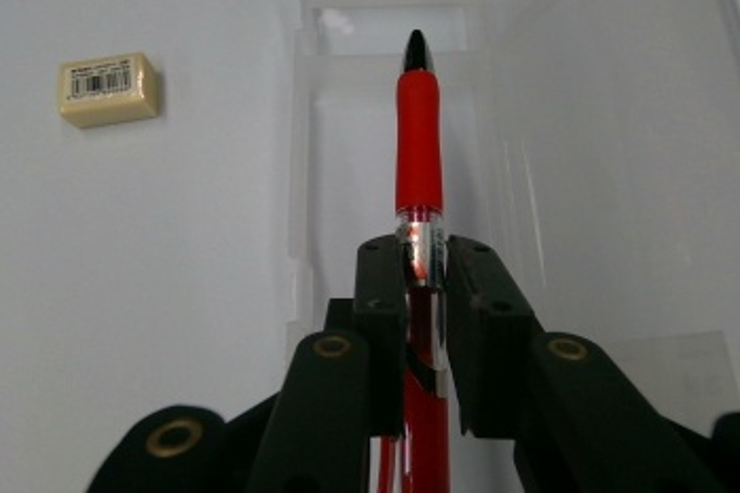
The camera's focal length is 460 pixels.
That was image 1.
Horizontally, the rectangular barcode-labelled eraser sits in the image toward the left.
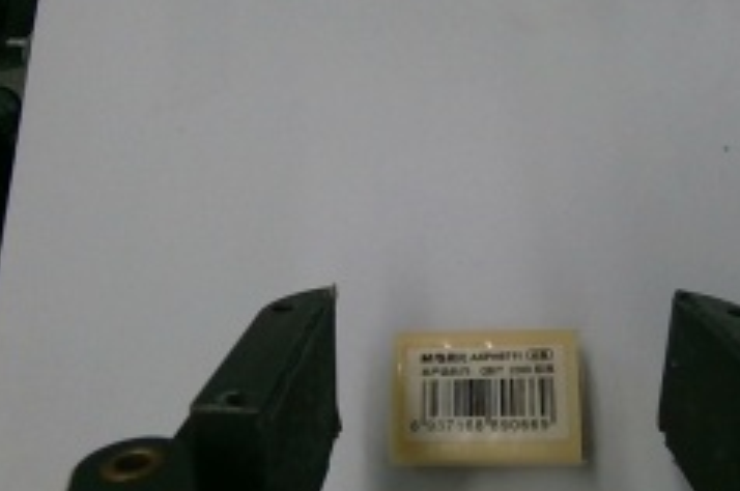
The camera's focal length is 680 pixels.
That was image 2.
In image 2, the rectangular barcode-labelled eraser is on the right.
